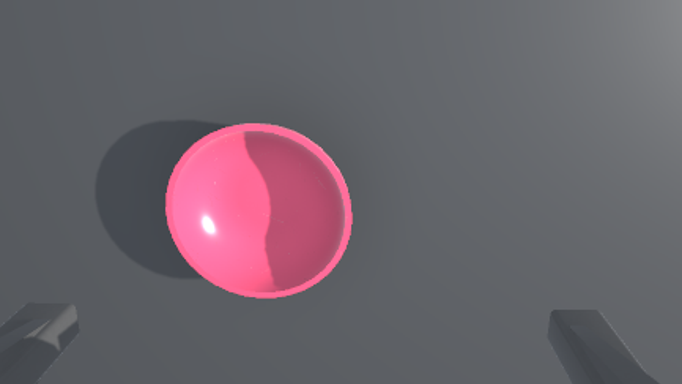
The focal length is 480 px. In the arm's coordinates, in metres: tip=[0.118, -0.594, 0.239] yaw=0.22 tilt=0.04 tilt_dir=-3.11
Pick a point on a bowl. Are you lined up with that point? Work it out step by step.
Bowl: pixel (258, 211)
Going straight down, the gripper lands at: (354, 140)
Gap right in the picture ≈ -0.049 m
Gap up in the picture ≈ -0.038 m
Picture right, in the arm's axes = (cos(yaw), sin(yaw)) = (cos(0.22), sin(0.22)) = (0.976, 0.218)
Picture up, in the arm's axes = (-sin(yaw), cos(yaw)) = (-0.218, 0.976)
Move = gap right × picture right + gap up × picture up = -0.049 × (0.976, 0.218) + (-0.038) × (-0.218, 0.976) = (-0.040, -0.048) m
Goal = tip + move = (0.118, -0.594) + (-0.040, -0.048) = (0.078, -0.642) m
Length of the move = √((-0.040)² + (-0.048)²) = 0.062 m
Lined up (within 0.02 m)? 0.062 ≥ 0.02, so no
